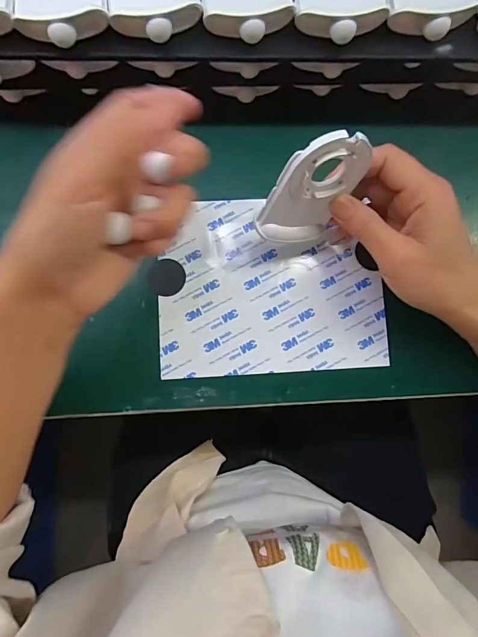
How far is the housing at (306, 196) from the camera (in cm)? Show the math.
Opposite edges: (346, 130), (281, 243)
Actual size ≈ 8.3 cm
Size in the image = sqrt((346 - 281)^2 + (243 - 130)^2) = 130 px
Focal length ≈ 390 px
Depth = focal length * actual size / size in the image = 390 * 8.3 / 130 = 24.9 cm
